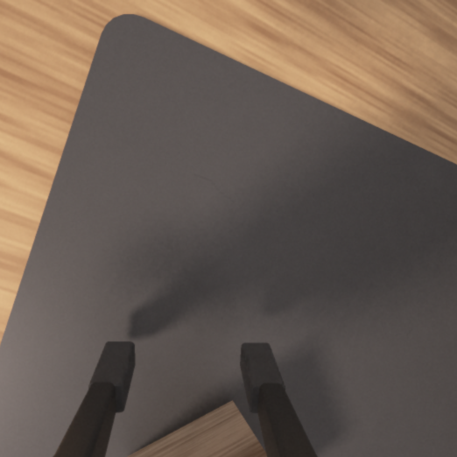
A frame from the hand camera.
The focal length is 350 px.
Prompt: From the jaws, how far left or right is the point at <411, 23>?
Response: right 91 mm

Prompt: How far ahead, along the approach direction, is the point at <201, 373> from the gripper fingers?
Response: 14 mm

Prompt: How far into the scene is the point at <411, 23>, counting from the camera?
Response: 143 mm

Prompt: Say how far the tool tip is from the point at <314, 364>.
Response: 60 mm

Prompt: How big is the sideways gap from the hand to the point at <201, 373>, and which way?
Response: right 5 mm

